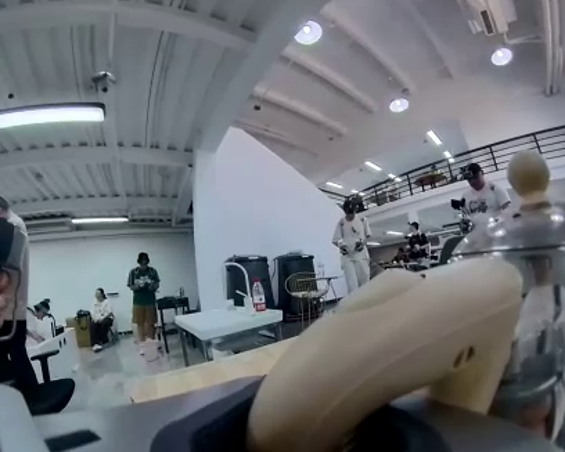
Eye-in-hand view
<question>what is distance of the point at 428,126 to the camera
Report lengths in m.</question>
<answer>The camera is 5.36m from the point at 428,126.</answer>
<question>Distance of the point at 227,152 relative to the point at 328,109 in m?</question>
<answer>Looks like 4.49m.</answer>
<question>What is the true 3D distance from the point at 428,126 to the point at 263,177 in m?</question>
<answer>Estimated: 5.33m.</answer>
